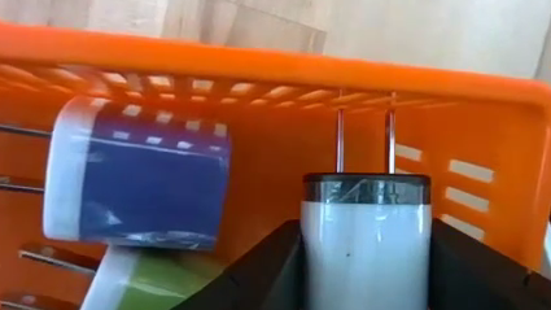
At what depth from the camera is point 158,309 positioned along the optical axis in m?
0.082

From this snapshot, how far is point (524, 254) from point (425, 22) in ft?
0.258

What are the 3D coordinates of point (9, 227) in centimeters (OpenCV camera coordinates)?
(-6.7, 1.8, 11.4)

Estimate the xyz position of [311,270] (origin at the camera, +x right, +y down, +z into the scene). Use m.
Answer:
(0.008, 0.024, 0.086)

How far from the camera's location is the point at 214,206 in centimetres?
8.3

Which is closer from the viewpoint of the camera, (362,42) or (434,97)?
(434,97)

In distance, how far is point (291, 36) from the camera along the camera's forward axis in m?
0.119

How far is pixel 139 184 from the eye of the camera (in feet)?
0.262

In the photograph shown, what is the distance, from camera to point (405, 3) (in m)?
0.123

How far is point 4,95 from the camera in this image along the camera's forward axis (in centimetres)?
10.8

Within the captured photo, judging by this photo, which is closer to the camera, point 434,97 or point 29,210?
point 434,97

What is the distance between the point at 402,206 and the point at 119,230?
0.054 meters

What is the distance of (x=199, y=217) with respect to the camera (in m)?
0.082

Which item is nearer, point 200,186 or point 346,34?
point 200,186

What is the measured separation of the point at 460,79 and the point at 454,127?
33 millimetres

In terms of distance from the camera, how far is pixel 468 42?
0.129m

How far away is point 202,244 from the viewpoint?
8.4 centimetres

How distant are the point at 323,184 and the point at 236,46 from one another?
2.03 inches

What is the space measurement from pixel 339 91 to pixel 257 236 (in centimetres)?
6.5

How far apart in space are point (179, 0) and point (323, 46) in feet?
0.132

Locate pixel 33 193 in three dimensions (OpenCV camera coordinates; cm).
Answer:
(-6.0, 1.0, 11.2)
